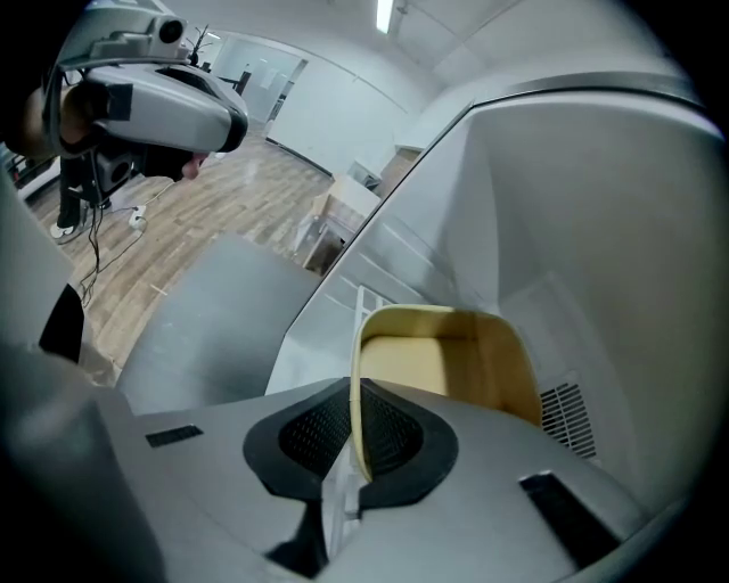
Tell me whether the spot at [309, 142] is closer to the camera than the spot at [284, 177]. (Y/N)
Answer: N.
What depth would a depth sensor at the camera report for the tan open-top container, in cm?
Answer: ~14.5 cm.
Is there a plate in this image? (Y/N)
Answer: N.
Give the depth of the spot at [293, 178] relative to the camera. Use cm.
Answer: ~235.2 cm.
